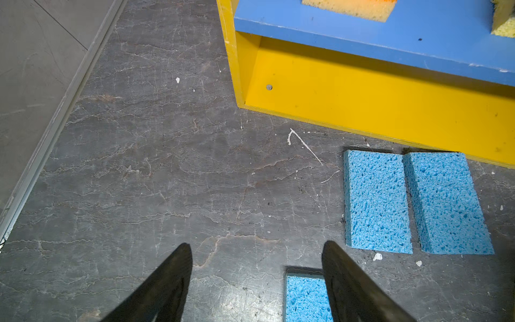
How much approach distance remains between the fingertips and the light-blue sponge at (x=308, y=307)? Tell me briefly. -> Looks like 48 mm.
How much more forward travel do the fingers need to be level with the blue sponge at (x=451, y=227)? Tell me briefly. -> 98 mm from the fingertips.
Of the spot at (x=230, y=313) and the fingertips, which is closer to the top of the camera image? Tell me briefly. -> The fingertips are nearer the top of the camera image than the spot at (x=230, y=313).
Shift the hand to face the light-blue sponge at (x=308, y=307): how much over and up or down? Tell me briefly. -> Approximately 60 mm right and 153 mm down.
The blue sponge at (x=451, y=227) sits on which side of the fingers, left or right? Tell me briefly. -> right
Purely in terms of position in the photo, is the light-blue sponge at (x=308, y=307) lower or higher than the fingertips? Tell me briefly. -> The light-blue sponge at (x=308, y=307) is lower in the photo.
